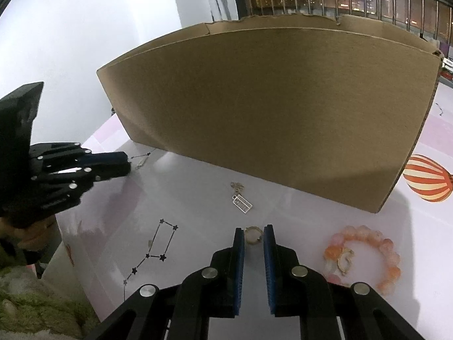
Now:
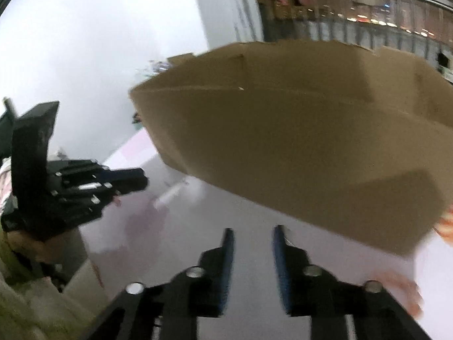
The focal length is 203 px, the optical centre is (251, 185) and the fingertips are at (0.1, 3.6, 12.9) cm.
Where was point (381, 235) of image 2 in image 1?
[351, 194]
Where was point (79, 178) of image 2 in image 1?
[62, 162]
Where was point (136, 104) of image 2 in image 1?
[104, 82]
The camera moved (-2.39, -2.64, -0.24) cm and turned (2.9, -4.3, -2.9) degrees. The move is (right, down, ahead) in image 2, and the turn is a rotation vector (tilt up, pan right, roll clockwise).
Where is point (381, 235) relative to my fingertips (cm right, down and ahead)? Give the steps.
Same point in image 1: (351, 194)
Lens distortion: too large to triangulate
Estimated depth ≈ 12.5 cm
Right of the camera ≈ 9.7 cm
Down from the camera ≈ 3.8 cm
Offset = (right, down, depth) − fingertips = (9.7, 3.8, 12.5) − (0.1, 3.6, 12.9) = (9.6, 0.2, -0.4) cm
Between the fingers? no
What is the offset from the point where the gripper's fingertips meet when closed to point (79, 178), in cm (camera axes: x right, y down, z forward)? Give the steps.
Same point in image 1: (62, 162)
Lens distortion: too large to triangulate
Estimated depth ≈ 17.2 cm
Right of the camera ≈ -19.9 cm
Down from the camera ≈ -0.8 cm
Offset = (right, down, depth) − fingertips = (-19.9, -0.8, 17.2) − (0.1, 3.6, 12.9) = (-20.0, -4.4, 4.3) cm
Between the fingers? no
